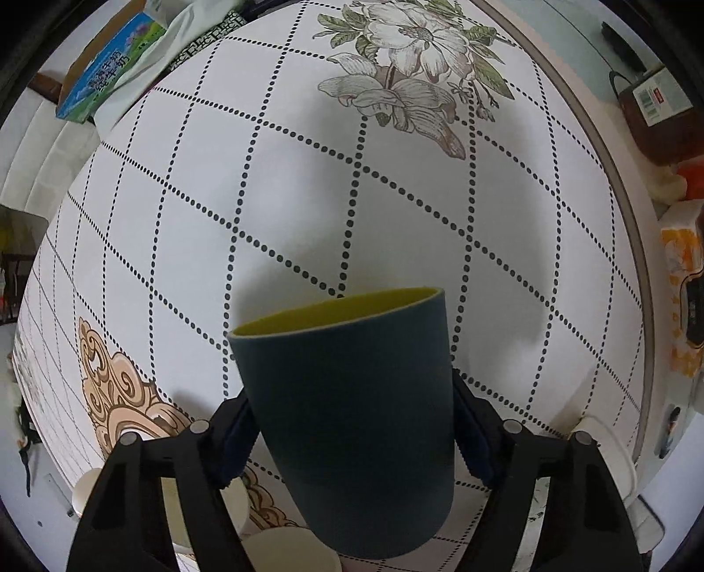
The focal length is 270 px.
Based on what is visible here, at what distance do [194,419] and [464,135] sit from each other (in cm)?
23.3

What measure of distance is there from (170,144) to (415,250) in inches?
6.60

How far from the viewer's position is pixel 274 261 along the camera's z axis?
0.128m

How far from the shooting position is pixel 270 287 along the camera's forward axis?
12.9 centimetres

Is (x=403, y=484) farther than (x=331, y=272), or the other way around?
(x=331, y=272)

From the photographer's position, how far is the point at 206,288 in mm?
131

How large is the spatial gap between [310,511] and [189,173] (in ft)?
0.603

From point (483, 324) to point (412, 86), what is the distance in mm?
139

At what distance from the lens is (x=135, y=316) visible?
0.135 metres

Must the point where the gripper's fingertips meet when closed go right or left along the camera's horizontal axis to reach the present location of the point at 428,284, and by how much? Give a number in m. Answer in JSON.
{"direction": "right", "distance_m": 0.036}

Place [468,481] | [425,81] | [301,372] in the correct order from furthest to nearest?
[468,481]
[425,81]
[301,372]

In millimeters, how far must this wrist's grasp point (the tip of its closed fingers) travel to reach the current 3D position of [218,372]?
77

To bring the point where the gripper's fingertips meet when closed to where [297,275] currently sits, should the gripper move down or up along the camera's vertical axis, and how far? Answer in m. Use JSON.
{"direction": "up", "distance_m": 0.046}

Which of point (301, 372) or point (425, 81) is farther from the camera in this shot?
point (425, 81)

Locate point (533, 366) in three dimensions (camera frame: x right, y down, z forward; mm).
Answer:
(102, 39, 127)

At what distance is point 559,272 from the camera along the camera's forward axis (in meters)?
0.121

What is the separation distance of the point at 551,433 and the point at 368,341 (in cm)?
16.9

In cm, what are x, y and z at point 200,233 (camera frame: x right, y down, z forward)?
(-8.4, -3.6, 12.8)

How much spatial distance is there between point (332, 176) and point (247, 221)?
0.159 ft

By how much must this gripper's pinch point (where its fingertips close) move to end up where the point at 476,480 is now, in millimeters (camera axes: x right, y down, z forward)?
(82, 86, 5)

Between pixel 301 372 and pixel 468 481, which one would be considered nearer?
pixel 301 372

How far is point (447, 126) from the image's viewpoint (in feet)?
0.386

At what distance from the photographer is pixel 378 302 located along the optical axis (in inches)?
4.63

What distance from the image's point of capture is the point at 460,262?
0.124m

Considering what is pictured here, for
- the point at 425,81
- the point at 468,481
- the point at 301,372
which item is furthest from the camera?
the point at 468,481

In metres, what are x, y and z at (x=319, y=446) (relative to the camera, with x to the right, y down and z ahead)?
(-0.010, 0.041, 0.067)

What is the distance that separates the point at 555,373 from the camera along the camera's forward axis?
0.127 meters
